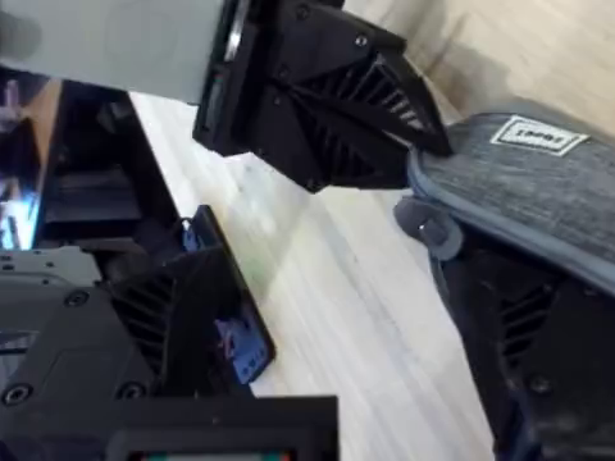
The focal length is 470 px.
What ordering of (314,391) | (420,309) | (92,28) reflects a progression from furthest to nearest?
(314,391) > (420,309) > (92,28)

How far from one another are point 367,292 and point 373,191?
78 mm

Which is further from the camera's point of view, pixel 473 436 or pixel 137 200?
pixel 137 200

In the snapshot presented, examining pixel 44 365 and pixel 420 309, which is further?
pixel 420 309

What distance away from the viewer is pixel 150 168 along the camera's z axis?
273.7 centimetres

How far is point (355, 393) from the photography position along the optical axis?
1.240ft

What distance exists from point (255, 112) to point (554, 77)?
0.161 meters

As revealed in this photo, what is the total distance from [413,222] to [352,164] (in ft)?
0.190

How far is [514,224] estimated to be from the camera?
165 millimetres

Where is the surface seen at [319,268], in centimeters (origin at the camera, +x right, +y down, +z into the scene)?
(1.1, 3.3, 40.4)

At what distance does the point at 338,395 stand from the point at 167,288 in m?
0.276

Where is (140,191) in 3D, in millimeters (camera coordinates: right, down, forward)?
(-979, -231, 2804)

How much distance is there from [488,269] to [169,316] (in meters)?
0.102

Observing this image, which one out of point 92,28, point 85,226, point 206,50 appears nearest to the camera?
point 92,28

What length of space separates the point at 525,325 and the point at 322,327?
0.288 m

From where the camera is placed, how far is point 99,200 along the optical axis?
265.6cm

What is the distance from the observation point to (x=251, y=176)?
0.481 meters

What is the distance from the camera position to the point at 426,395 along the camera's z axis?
32.3 centimetres

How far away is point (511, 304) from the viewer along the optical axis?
135 mm

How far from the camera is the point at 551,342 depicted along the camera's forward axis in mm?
115

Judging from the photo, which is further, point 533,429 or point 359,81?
point 359,81

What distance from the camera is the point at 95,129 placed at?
270.6 cm

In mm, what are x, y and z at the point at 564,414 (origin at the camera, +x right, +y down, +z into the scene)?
(55, 39, 97)
